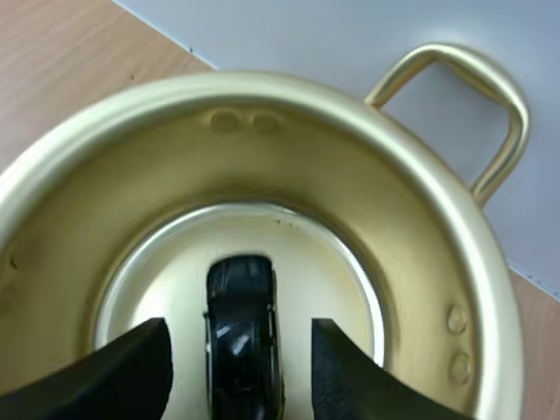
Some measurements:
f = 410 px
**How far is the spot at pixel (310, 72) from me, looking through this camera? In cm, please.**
~19 cm

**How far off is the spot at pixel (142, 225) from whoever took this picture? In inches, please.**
~7 in

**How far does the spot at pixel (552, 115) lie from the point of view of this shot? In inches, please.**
~5 in

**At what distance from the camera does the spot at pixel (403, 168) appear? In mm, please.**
~128 mm

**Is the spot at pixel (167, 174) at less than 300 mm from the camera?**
yes

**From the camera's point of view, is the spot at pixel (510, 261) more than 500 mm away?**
no

